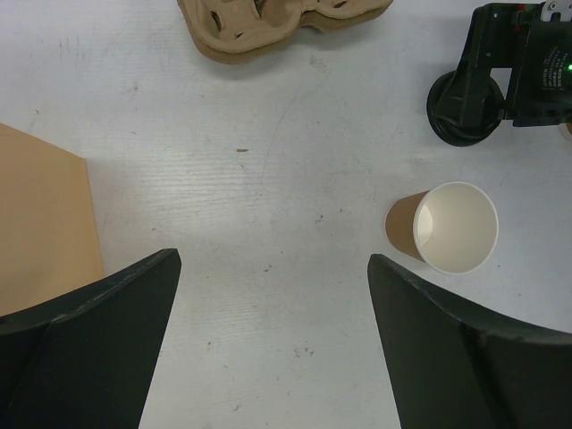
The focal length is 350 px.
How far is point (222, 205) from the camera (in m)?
0.374
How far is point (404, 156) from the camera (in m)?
0.411
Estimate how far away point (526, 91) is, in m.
0.303
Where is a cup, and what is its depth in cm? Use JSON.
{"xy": [445, 225], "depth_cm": 41.2}
